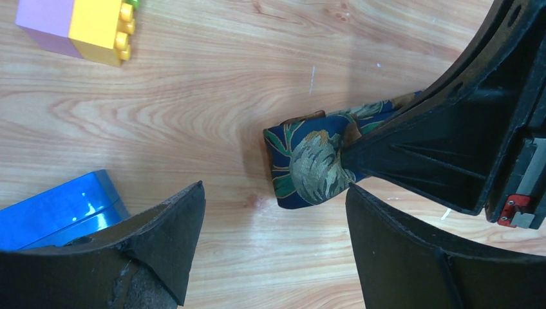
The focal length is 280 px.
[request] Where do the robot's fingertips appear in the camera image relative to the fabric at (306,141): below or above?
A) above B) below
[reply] B
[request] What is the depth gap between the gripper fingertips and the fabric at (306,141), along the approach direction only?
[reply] 2.9 cm
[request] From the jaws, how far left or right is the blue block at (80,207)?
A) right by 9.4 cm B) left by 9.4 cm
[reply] B
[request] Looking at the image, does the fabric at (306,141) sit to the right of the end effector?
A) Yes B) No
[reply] A
